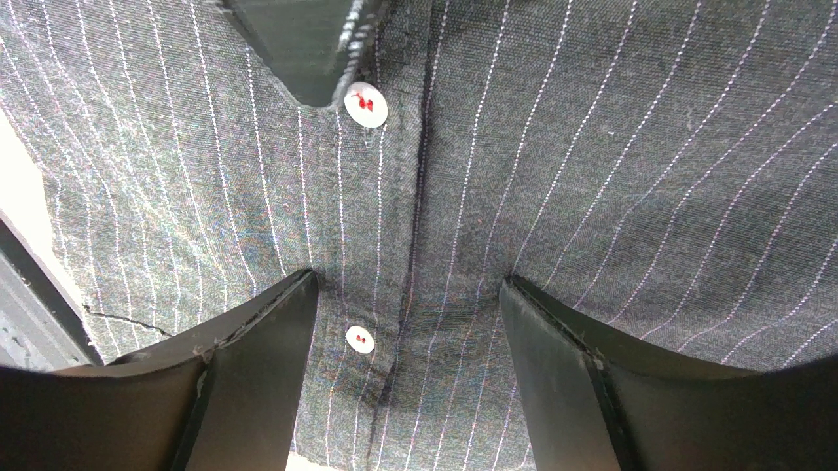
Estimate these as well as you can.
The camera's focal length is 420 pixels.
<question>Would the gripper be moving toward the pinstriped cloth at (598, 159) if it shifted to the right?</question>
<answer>Yes.</answer>
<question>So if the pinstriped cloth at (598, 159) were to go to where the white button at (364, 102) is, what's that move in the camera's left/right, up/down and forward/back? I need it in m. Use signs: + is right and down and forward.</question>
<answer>(-0.058, -0.014, -0.002)</answer>
